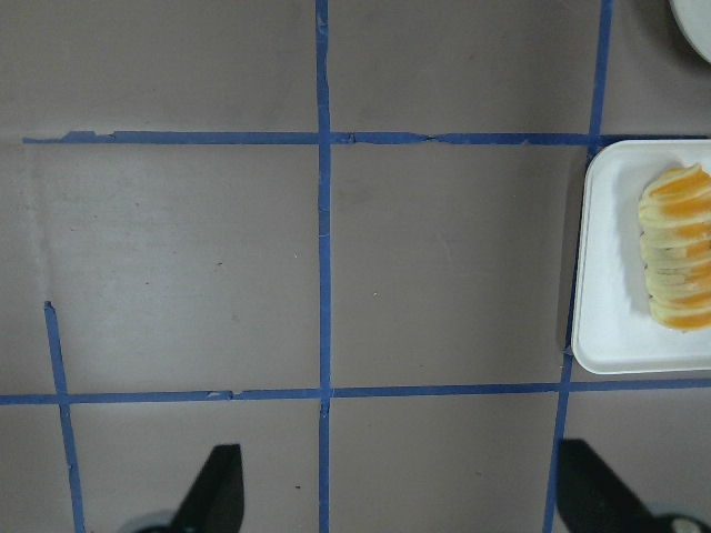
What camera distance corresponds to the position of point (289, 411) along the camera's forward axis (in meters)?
0.51

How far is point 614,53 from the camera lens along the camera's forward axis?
0.44m

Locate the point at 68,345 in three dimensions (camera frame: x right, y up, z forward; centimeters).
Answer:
(-26.6, -7.3, 47.4)

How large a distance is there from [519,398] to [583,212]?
0.631 ft

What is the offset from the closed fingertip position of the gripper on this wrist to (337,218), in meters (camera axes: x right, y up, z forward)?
(-0.030, 0.101, 0.301)

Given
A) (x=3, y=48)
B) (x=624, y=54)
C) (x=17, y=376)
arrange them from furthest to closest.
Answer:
(x=17, y=376)
(x=624, y=54)
(x=3, y=48)

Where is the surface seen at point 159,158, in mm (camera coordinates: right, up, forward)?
(-168, 92, 438)

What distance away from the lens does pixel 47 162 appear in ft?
1.42

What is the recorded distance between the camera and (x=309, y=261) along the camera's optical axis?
47.0 centimetres

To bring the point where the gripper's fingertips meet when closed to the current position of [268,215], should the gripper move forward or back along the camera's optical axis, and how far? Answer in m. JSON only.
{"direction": "forward", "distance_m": 0.297}

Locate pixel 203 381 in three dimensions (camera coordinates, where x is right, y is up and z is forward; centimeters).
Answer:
(-14.6, -10.9, 49.1)

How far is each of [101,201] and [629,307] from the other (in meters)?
0.49

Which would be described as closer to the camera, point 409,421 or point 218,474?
point 218,474

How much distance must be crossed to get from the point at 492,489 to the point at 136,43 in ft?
1.77

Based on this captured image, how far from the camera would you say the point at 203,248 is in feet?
1.51

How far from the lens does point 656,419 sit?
21.05 inches

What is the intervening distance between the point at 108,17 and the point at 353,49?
0.645 ft

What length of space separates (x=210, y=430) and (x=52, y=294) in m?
0.19

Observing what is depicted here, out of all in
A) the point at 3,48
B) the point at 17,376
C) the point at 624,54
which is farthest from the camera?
the point at 17,376

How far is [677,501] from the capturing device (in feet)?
1.85

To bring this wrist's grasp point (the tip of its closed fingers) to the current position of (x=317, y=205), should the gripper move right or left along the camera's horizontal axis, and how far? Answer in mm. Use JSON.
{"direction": "left", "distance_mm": 48}

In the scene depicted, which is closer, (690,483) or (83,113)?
(83,113)

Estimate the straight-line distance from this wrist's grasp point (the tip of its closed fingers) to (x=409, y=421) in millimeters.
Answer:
371

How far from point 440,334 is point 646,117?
26.8cm

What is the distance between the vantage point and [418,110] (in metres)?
0.44

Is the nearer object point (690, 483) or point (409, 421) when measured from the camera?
point (409, 421)

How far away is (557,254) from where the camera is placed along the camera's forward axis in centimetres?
48.3
